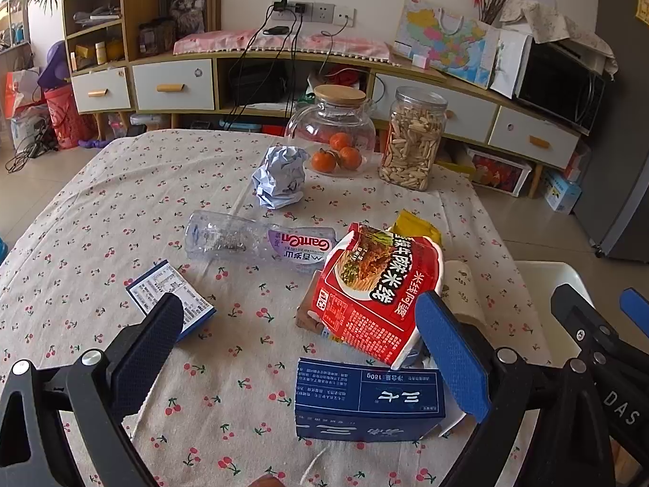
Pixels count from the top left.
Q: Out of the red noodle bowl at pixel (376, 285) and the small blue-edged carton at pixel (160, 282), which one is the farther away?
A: small blue-edged carton
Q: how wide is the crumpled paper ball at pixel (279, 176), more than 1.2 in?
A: yes
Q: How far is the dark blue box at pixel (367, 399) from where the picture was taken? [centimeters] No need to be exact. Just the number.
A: 16
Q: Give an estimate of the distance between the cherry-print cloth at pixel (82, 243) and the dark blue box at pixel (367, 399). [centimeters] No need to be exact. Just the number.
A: 39
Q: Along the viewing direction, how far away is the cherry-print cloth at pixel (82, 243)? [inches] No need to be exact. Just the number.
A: 13
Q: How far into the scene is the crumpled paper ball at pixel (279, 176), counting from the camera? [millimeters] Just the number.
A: 373
